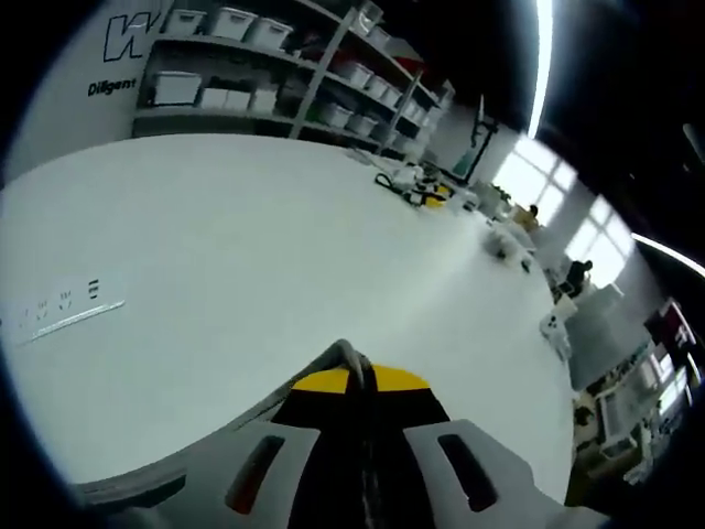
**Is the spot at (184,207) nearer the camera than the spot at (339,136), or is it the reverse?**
The spot at (184,207).

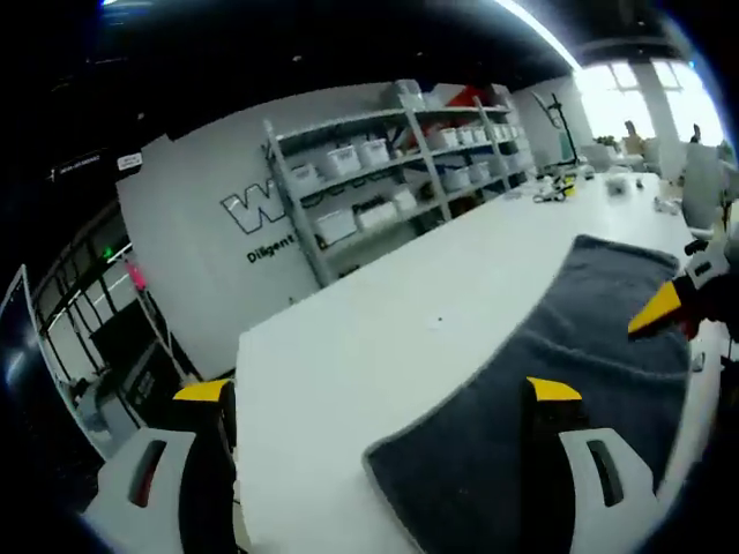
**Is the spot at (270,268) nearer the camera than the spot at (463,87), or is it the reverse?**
The spot at (270,268).

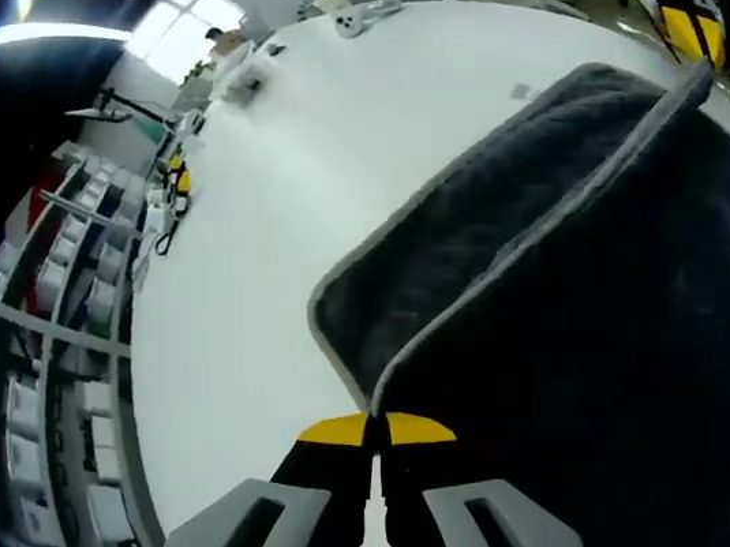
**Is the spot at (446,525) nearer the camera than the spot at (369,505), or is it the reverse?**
The spot at (446,525).

